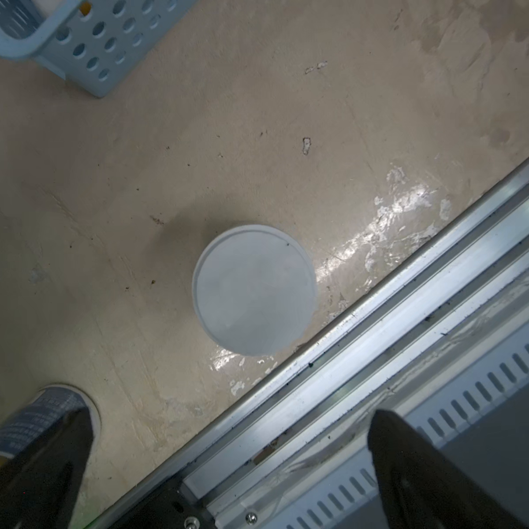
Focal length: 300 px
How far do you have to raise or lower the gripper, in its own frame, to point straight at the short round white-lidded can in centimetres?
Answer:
Approximately 0.7cm up.
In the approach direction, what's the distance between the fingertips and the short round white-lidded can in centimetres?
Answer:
6.4cm.
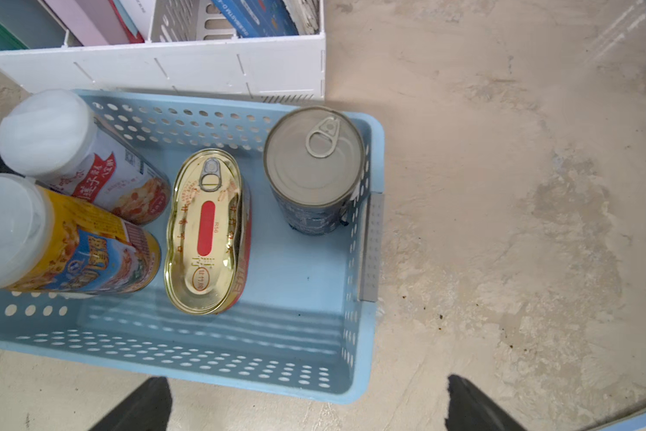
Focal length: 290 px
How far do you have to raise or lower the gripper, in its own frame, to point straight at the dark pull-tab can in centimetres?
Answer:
Approximately 3.1cm up.
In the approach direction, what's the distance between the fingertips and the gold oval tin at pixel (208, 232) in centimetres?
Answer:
18.2cm.
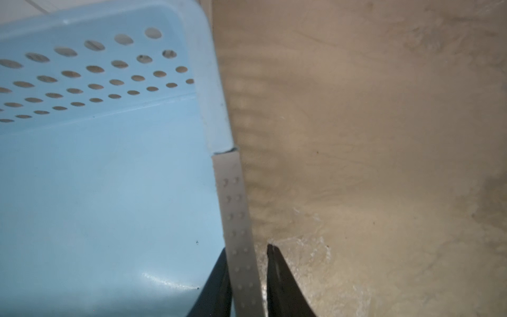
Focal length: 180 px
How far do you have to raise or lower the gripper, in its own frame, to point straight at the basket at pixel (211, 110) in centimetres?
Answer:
Approximately 7.1cm up.
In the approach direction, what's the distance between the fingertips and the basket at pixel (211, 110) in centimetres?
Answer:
1.0cm.
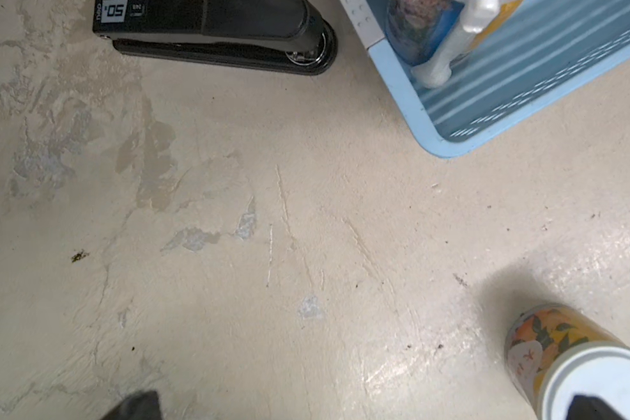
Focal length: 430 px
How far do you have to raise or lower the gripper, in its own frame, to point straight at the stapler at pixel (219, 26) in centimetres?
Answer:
Approximately 4.8cm up.
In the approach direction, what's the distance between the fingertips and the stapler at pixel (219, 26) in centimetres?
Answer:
18.7cm.
